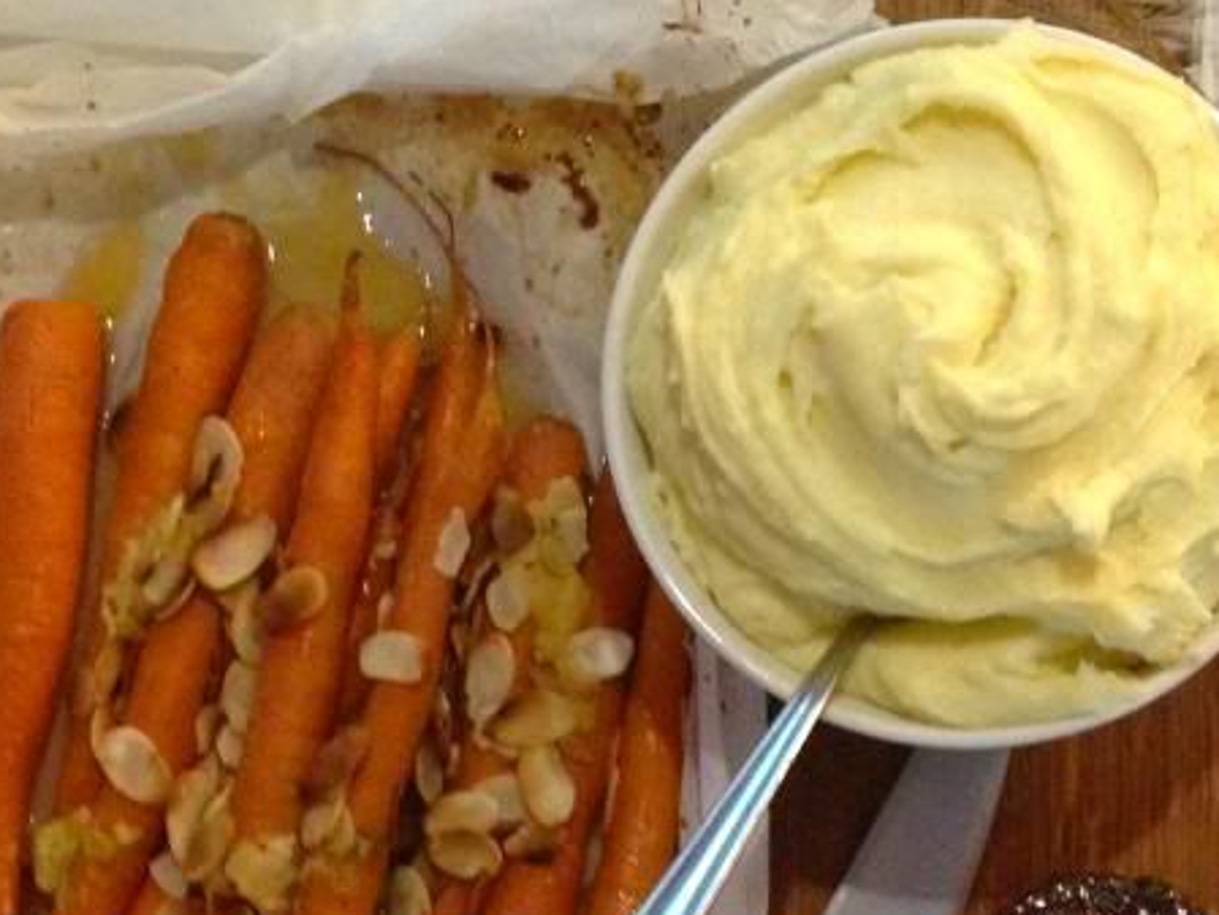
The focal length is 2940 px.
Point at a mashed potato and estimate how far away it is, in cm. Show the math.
Pixel: (976, 378)
Edges: (959, 723), (989, 44)
Apparent size = sqrt((989 - 959)^2 + (723 - 44)^2) = 680 px
True size: about 14.3 cm
Distance = focal length * true size / apparent size = 2940 * 14.3 / 680 = 61.8 cm
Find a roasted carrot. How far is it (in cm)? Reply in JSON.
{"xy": [17, 642], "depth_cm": 71.7}
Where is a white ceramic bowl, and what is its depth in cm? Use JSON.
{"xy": [658, 259], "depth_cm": 65.8}
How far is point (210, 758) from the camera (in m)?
0.720
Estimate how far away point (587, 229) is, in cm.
71.5
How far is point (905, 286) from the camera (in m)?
0.605
